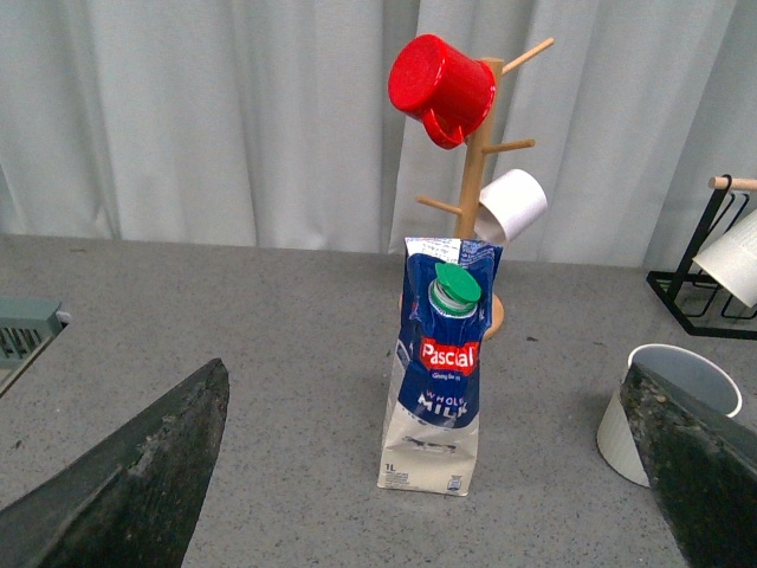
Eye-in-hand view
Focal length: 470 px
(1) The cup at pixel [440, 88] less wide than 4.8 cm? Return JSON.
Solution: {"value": false}
